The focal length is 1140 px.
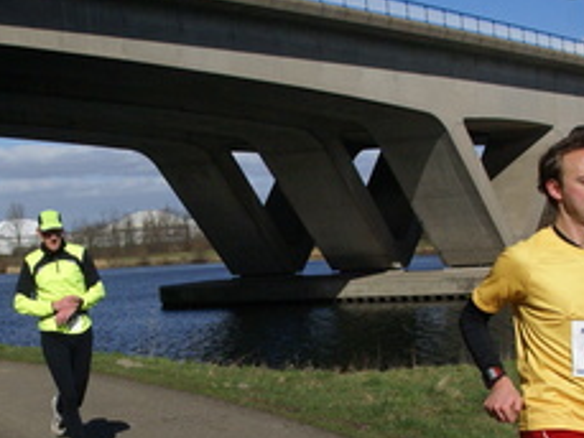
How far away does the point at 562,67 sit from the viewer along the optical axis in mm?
48505

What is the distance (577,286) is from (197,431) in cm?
715

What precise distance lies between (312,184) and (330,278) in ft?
13.8

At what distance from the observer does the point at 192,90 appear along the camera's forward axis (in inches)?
1485

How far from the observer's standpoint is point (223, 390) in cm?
1407

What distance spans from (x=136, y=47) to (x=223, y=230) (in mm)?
21982

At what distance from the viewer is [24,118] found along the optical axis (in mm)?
41188

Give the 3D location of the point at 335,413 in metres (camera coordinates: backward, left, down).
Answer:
(-11.97, -0.45, 2.07)

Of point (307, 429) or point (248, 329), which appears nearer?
point (307, 429)

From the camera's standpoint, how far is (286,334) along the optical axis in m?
34.5

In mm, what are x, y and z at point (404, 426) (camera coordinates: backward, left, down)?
(-10826, -1063, 1983)

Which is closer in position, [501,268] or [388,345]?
[501,268]

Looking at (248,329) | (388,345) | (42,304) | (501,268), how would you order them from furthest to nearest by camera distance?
(248,329) → (388,345) → (42,304) → (501,268)

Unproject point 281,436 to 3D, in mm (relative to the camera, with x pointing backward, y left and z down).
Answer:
(-10396, 96, 2012)

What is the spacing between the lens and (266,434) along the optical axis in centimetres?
1056

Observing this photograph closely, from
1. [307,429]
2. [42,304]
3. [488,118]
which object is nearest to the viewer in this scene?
[42,304]

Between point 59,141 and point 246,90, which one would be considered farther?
point 59,141

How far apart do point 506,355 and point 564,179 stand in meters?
18.5

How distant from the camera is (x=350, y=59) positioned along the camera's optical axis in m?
39.1

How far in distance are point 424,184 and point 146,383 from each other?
3162 centimetres

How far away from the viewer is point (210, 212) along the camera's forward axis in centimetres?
5287

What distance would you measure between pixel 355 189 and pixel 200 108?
401 inches

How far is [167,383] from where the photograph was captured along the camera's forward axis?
14920 millimetres
